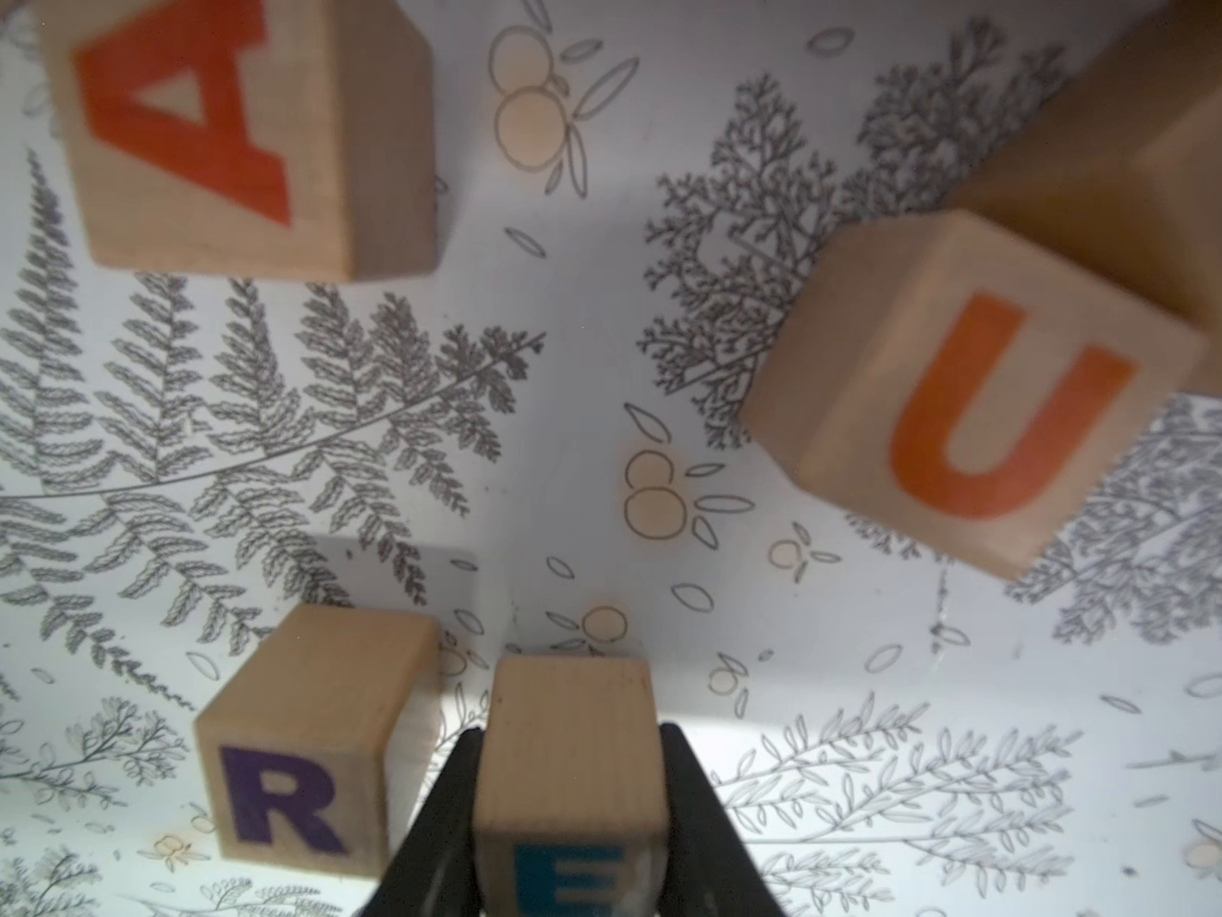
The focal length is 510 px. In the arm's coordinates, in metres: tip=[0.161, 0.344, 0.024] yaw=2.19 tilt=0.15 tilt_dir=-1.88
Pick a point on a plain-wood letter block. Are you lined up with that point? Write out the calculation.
Plain-wood letter block: at (965, 374)
Where the gripper would land: (566, 755)
Offset right in the picture ≈ 0.043 m
Offset up in the picture ≈ 0.070 m
Picture right, in the arm's axes = (cos(yaw), sin(yaw)) = (cos(2.19), sin(2.19)) = (-0.580, 0.814)
Picture up, in the arm's axes = (-sin(yaw), cos(yaw)) = (-0.814, -0.580)
Move = offset right × picture right + offset up × picture up = 0.043 × (-0.580, 0.814) + 0.070 × (-0.814, -0.580) = (-0.082, -0.006) m
New position = tip + move = (0.161, 0.344) + (-0.082, -0.006) = (0.079, 0.338) m
Distance to move = √((-0.082)² + (-0.006)²) = 0.082 m
Lined up (within 0.02 m)? 0.082 ≥ 0.02, so no
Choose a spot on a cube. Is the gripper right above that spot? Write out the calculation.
Cube: at (568, 785)
Where the gripper would land: (566, 755)
Offset right in the picture ≈ 0.002 m
Offset up in the picture ≈ 0.011 m, after correcting for the viewing angle (in raw pixels, the point is below the landing spot)
Picture right, in the arm's axes = (cos(yaw), sin(yaw)) = (cos(2.19), sin(2.19)) = (-0.580, 0.814)
Picture up, in the arm's axes = (-sin(yaw), cos(yaw)) = (-0.814, -0.580)
Move = offset right × picture right + offset up × picture up = 0.002 × (-0.580, 0.814) + 0.011 × (-0.814, -0.580) = (-0.010, -0.005) m
New position = tip + move = (0.161, 0.344) + (-0.010, -0.005) = (0.151, 0.339) m
Distance to move = √((-0.010)² + (-0.005)²) = 0.011 m
Lined up (within 0.02 m)? 0.011 < 0.02, so yes
